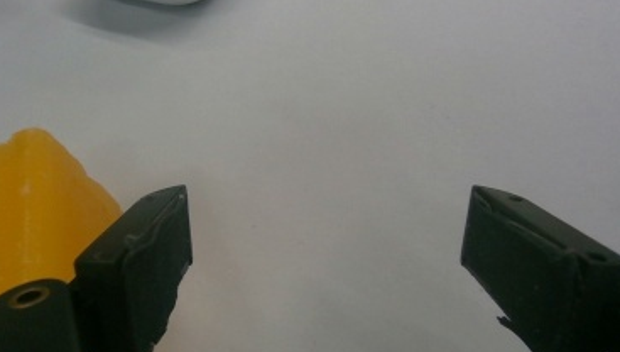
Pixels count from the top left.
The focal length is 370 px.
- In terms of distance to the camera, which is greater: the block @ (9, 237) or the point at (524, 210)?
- the block @ (9, 237)
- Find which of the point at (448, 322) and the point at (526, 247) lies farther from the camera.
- the point at (448, 322)
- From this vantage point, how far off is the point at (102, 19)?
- 28.1 centimetres
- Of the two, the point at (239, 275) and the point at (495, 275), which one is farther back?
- the point at (239, 275)
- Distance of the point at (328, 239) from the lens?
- 17.4 centimetres
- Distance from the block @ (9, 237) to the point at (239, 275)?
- 8.8 centimetres
